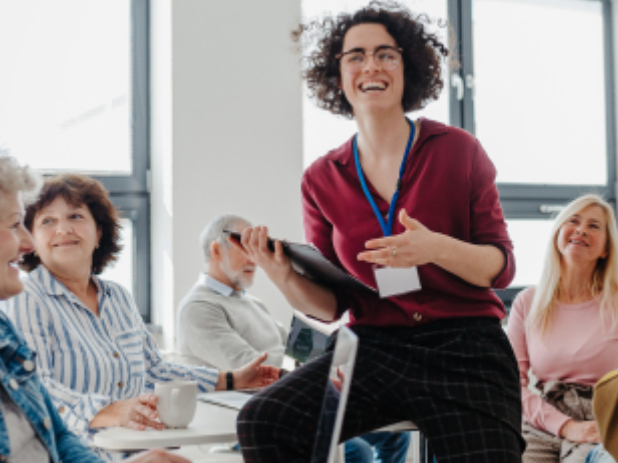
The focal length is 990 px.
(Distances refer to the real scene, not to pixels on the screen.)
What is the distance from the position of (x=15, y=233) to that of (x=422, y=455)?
53.0 inches

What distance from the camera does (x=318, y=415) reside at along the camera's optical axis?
2.12 metres

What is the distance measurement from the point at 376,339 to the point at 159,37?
3022 mm

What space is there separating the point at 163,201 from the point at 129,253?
36 cm

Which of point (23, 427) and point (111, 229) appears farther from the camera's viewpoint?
point (111, 229)

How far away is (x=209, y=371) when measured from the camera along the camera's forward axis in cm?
281

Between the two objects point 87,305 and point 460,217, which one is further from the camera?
point 87,305

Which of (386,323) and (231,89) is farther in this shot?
(231,89)

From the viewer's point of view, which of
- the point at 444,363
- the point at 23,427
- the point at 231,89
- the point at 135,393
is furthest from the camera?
the point at 231,89

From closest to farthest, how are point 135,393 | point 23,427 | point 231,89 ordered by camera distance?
point 23,427
point 135,393
point 231,89

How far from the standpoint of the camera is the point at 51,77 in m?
4.81

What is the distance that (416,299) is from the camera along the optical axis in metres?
2.18

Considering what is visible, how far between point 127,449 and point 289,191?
293 cm

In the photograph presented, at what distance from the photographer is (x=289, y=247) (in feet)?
7.38

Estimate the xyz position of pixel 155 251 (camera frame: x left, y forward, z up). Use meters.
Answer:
(0.74, 4.89, -0.10)

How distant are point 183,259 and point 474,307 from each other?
264cm

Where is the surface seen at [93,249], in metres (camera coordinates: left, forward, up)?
(0.60, 2.84, -0.05)

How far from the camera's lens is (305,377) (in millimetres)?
2157

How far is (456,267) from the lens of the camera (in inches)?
83.1

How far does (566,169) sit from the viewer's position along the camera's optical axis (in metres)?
6.12

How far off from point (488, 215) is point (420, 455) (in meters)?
0.68

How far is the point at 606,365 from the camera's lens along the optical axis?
10.1 feet

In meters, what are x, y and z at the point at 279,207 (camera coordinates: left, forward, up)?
(0.14, 4.87, 0.12)
